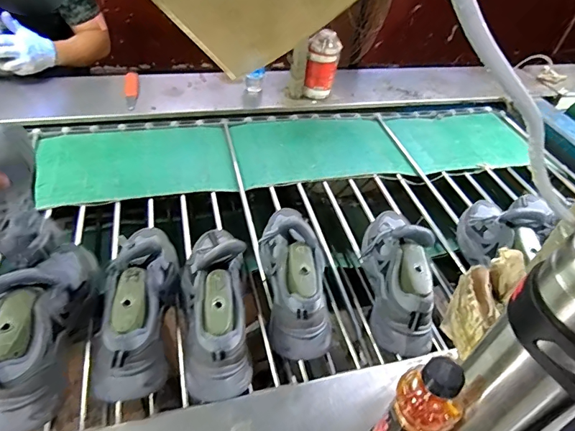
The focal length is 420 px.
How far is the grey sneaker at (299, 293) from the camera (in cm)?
72.1
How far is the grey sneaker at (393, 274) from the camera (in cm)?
76.6
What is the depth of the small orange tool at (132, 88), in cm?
120.7
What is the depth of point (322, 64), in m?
1.22
